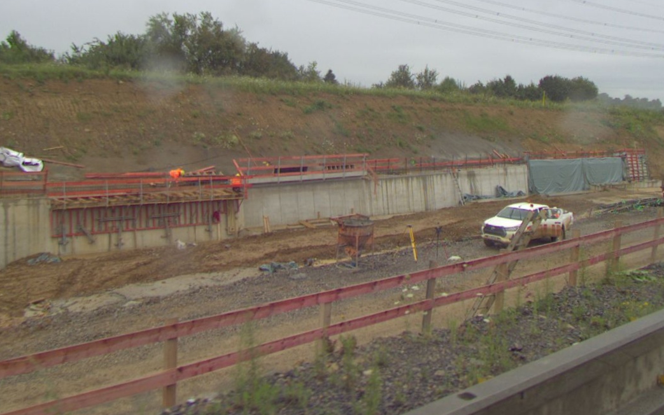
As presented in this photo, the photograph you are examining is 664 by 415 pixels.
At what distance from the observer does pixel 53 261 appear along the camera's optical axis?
24.6m

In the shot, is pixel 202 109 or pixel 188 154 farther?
pixel 202 109

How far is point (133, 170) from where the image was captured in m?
33.6

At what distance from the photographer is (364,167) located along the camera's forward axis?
4136cm

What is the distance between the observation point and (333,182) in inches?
1581

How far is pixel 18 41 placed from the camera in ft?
148

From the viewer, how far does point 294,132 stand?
43961 mm

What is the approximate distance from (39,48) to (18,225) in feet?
62.4

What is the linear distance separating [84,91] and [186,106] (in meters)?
6.50

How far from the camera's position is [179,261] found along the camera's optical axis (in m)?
25.7

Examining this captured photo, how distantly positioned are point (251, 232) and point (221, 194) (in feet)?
8.59

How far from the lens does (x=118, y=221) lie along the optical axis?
3087cm

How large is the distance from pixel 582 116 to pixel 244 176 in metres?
56.2

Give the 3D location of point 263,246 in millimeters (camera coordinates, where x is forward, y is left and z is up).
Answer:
(28501, 3104, -1671)

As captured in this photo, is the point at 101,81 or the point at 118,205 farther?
the point at 101,81

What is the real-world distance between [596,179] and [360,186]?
31.5 meters

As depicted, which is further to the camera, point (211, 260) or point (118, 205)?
point (118, 205)

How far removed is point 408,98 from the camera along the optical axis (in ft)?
187

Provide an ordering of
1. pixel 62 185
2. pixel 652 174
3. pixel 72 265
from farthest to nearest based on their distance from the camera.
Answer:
pixel 652 174, pixel 62 185, pixel 72 265

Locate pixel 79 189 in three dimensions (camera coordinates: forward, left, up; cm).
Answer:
(3142, 1276, 87)

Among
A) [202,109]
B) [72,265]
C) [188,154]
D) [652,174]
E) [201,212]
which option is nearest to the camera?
[72,265]

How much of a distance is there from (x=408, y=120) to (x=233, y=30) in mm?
20982

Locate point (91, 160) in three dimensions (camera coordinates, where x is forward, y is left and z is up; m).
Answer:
(32.83, 12.72, 2.39)
